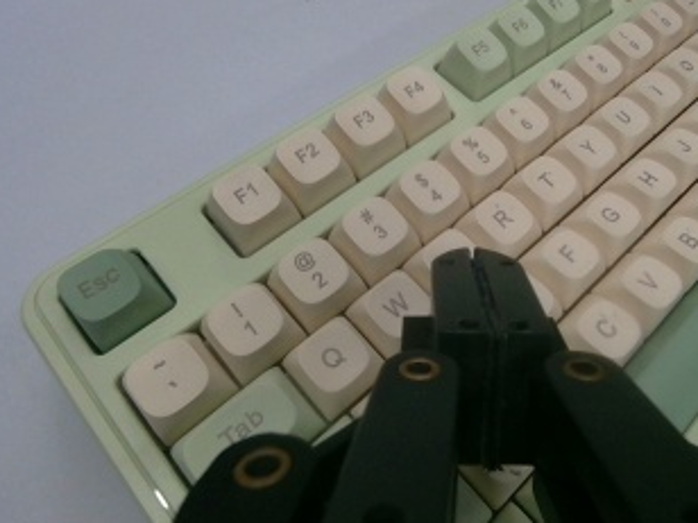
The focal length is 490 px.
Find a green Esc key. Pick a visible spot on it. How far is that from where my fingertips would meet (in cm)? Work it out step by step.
Where the fingertips would meet: at (461, 295), depth ≈ 11.4 cm
Green Esc key: at (112, 293), depth ≈ 10.8 cm
Ahead = object depth - fingertip depth = 10.8 - 11.4 = -0.6 cm
Right of the fingertips ≈ -7.7 cm
Down from the fingertips ≈ -0.1 cm
Straight-line distance = √(ahead² + right² + down²) = √((-0.6)² + (-7.7)² + (-0.1)²) = 7.7 cm
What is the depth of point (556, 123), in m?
0.15
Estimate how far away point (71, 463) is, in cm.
12.5
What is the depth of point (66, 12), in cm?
21.4
